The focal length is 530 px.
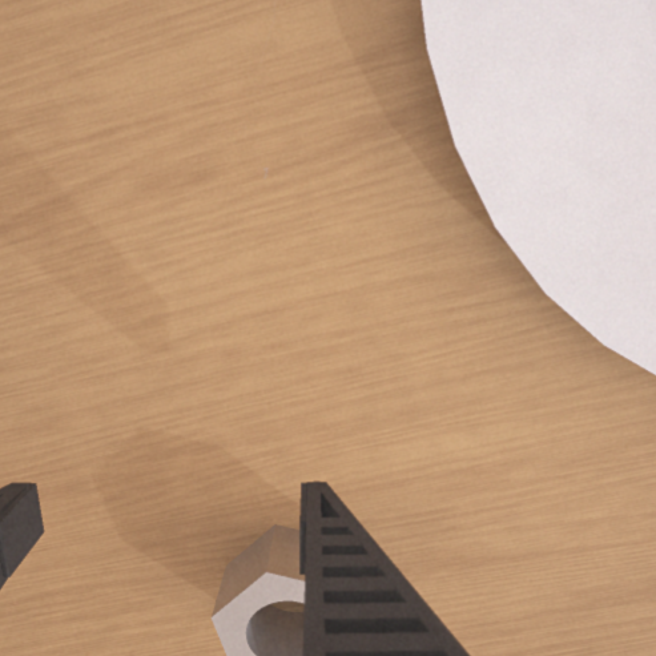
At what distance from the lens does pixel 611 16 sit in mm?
113

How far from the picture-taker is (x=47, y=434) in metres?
0.15

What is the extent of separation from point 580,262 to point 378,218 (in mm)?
48

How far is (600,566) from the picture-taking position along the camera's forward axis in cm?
16.1

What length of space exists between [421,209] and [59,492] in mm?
132

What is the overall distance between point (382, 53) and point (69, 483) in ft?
0.47

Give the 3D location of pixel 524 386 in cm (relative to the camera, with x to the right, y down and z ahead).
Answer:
(5.4, 1.6, 14.5)

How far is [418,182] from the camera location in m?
0.13

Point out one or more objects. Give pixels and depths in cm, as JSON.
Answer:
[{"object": "nut", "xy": [272, 626], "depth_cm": 16.1}]

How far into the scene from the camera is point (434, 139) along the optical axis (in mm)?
127

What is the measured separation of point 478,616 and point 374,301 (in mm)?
109

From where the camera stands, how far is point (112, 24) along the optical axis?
0.400 feet

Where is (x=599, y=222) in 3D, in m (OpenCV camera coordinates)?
(0.061, -0.024, 0.120)

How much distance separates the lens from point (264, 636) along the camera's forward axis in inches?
6.13

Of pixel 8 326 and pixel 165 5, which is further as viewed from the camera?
pixel 8 326

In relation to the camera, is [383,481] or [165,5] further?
[383,481]

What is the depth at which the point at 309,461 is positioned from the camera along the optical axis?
15.3 centimetres
